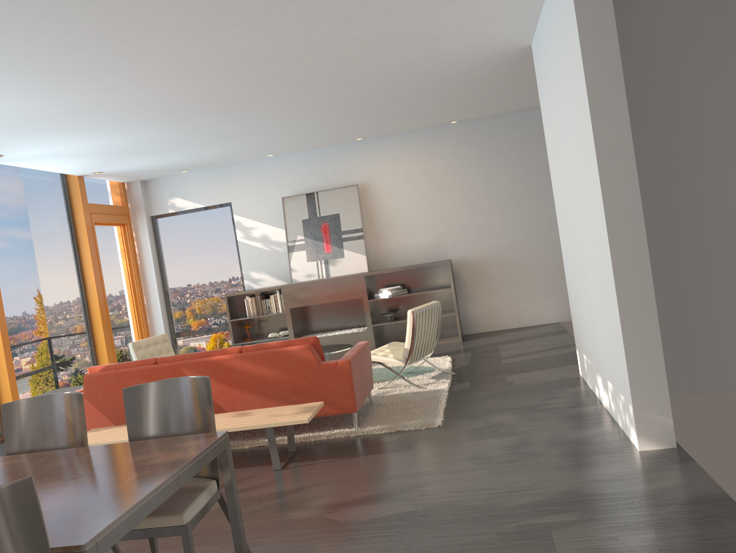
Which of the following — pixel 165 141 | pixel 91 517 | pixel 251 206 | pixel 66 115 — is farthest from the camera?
pixel 251 206

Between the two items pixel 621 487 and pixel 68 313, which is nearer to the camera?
pixel 621 487

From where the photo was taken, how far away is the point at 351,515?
3693 millimetres

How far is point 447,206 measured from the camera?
9739 mm

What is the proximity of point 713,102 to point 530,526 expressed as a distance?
11.2 ft

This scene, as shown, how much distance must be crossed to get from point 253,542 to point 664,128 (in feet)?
13.2

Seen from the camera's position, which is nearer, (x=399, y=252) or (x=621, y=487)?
(x=621, y=487)

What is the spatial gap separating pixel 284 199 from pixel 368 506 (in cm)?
683

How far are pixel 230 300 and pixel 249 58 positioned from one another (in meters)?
5.14

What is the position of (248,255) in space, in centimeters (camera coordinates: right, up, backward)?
(-190, 34, -1029)

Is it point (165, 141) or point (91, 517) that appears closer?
point (91, 517)

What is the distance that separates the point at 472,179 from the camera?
9659 mm

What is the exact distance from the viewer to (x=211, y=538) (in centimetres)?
367

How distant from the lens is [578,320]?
5.75 metres

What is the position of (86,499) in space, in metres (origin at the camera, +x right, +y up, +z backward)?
(-1.05, -0.83, -2.43)

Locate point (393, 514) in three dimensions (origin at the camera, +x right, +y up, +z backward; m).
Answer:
(0.14, -1.32, -3.61)

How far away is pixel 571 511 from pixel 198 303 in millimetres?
8220

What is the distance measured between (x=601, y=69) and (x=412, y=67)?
2.64 meters

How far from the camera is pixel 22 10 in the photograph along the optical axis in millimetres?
3749

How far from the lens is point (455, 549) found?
122 inches

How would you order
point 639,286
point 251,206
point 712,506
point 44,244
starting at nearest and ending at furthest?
point 712,506
point 639,286
point 44,244
point 251,206

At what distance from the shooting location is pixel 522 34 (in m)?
5.72

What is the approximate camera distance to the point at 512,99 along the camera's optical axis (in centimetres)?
853
